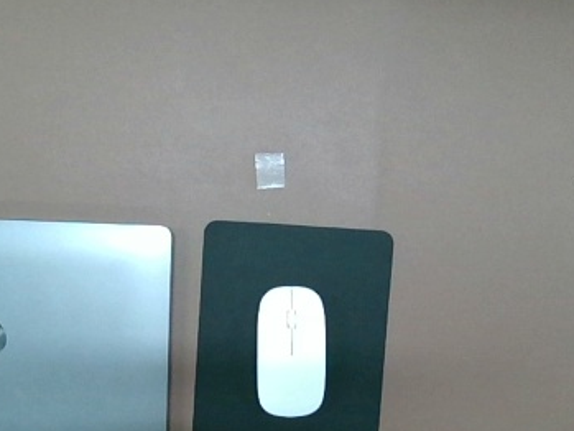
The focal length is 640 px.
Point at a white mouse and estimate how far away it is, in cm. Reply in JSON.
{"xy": [290, 366], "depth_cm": 54.5}
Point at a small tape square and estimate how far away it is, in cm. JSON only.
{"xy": [267, 160], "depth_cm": 54.0}
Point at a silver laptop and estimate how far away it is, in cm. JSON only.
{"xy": [4, 341], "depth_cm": 53.5}
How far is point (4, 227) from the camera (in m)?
0.530
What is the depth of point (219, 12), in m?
0.532
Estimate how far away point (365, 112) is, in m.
0.538
